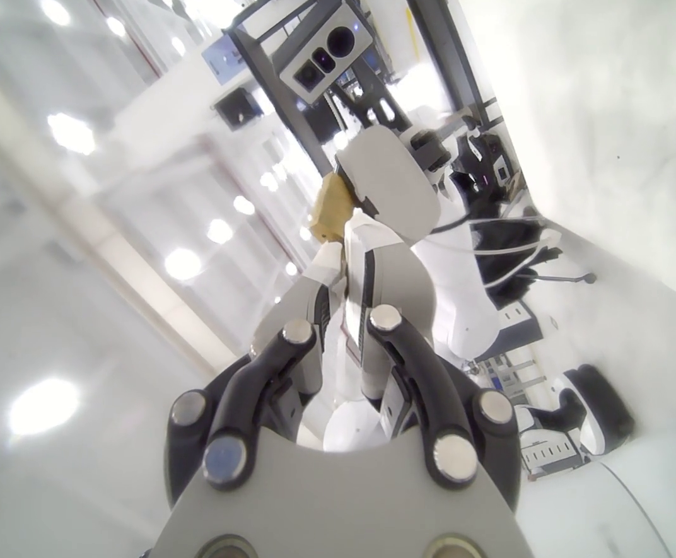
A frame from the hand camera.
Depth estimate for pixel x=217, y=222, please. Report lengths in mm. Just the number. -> 4763
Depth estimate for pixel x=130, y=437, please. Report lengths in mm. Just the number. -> 3082
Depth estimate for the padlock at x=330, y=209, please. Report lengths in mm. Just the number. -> 132
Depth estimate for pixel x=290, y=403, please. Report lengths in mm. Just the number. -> 84
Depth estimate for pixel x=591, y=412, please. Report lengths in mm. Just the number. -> 2499
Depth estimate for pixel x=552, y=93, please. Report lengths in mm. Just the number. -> 330
